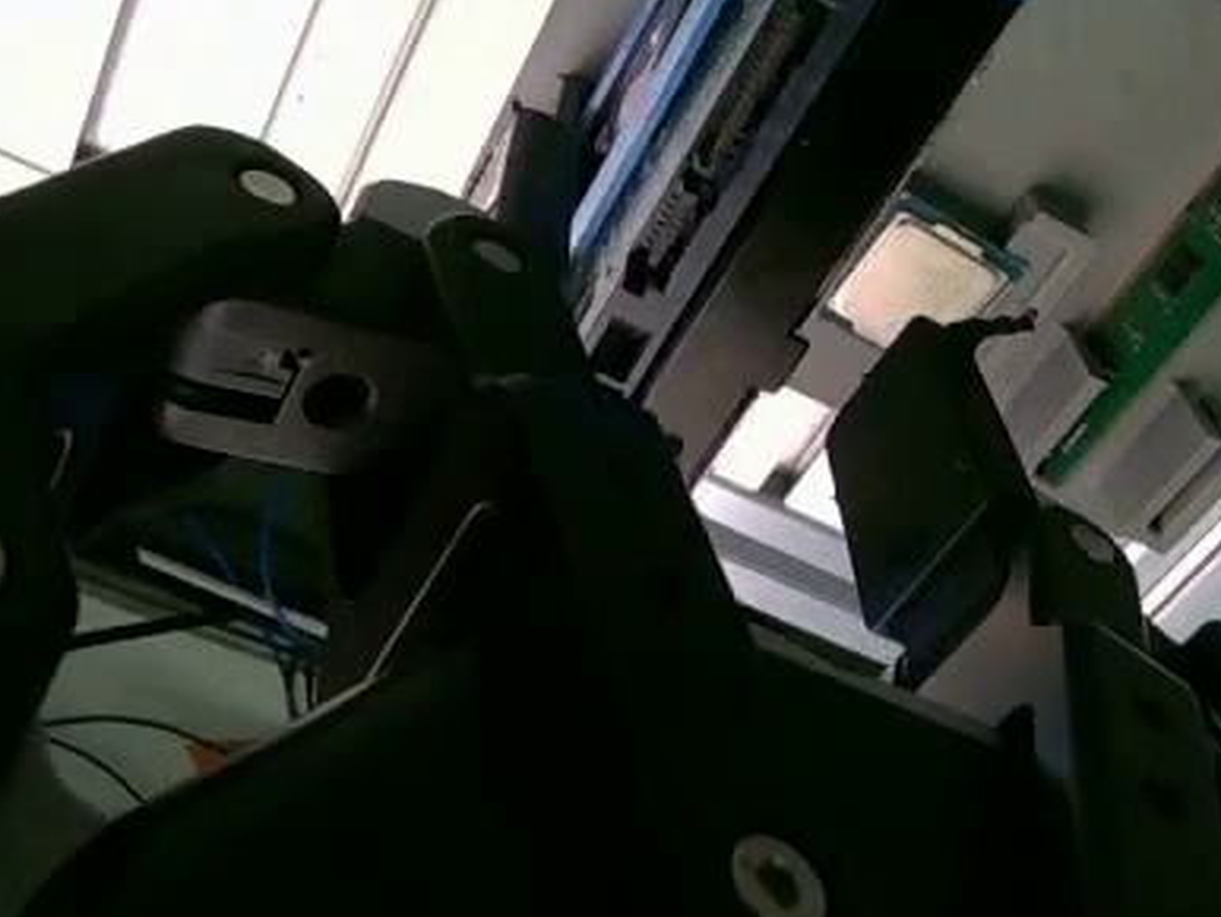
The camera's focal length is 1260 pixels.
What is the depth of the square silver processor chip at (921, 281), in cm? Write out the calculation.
Real span ≈ 3.3 cm
Edge pixels: (865, 338), (965, 237)
Span in the image = √((965 − 865)² + (338 − 237)²) = 142 px
Depth = focal length × real span / span in the image = 1260 × 3.3 / 142 = 29.3 cm
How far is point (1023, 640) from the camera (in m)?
0.104
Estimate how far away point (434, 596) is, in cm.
9.5
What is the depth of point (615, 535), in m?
0.082
